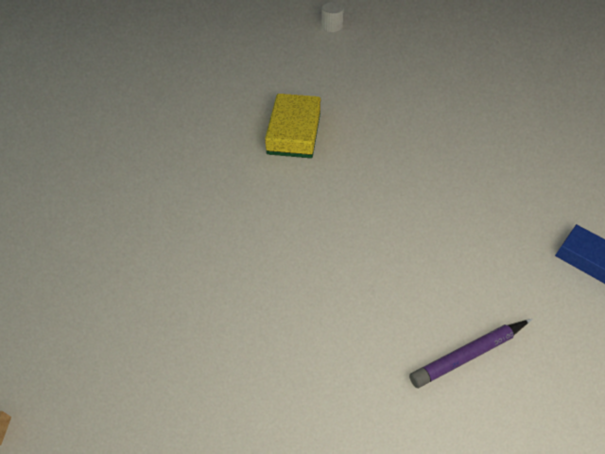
<question>How far is the cap at (332, 17) from where the picture was taken? No need to be exact.</question>
<answer>75 cm</answer>
<question>How far is the sponge at (293, 126) from where the picture was taken? No need to be exact.</question>
<answer>60 cm</answer>
<question>How far is the spot at (12, 223) from where the picture was taken? No need to be exact.</question>
<answer>55 cm</answer>
<question>How far is the spot at (120, 426) from where the picture was taken? No need to be exact.</question>
<answer>41 cm</answer>
<question>How far is the spot at (51, 84) from where the picture was taken? No need to be exact.</question>
<answer>70 cm</answer>
<question>How far is the spot at (329, 27) from where the picture was taken? No need to be exact.</question>
<answer>77 cm</answer>
<question>Is the spot at (283, 103) more than 40 cm from where the picture was taken? Reply YES or NO.</question>
<answer>YES</answer>
<question>what's the real distance the sponge at (293, 126) to the cap at (332, 17)
No need to be exact.</question>
<answer>25 cm</answer>
